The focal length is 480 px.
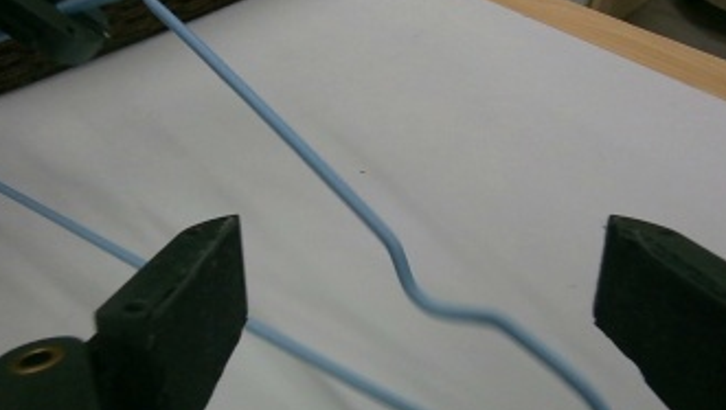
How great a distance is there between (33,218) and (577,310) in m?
0.315

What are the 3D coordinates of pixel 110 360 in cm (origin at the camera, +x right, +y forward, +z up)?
(-3.4, 6.5, -2.1)

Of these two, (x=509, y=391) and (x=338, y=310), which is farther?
(x=338, y=310)

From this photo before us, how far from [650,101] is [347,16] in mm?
264

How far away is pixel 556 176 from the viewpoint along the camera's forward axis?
0.973 ft

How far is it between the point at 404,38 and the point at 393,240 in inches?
8.77

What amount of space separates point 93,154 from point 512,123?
28.8cm

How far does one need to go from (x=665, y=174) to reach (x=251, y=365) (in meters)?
0.270

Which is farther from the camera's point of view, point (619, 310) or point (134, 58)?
point (134, 58)

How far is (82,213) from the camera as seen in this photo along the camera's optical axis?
293mm

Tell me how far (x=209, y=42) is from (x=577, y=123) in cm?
30.8

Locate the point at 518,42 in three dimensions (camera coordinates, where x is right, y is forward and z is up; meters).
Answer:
(0.132, 0.399, 0.137)

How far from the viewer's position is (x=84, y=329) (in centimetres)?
24.1

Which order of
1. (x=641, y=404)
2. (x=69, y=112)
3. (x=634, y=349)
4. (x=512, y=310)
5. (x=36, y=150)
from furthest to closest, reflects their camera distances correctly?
(x=69, y=112) → (x=36, y=150) → (x=512, y=310) → (x=641, y=404) → (x=634, y=349)

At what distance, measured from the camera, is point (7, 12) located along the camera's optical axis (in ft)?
0.594

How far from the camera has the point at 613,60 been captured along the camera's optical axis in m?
0.375

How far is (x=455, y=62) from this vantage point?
38.4 centimetres

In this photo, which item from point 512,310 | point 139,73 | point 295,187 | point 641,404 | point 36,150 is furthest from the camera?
point 139,73

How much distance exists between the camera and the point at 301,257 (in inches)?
10.38

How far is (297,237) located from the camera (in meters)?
0.273

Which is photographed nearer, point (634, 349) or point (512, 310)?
point (634, 349)

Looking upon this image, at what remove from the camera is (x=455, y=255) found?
261mm

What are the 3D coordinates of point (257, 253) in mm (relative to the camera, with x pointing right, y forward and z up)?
(-58, 267, -27)
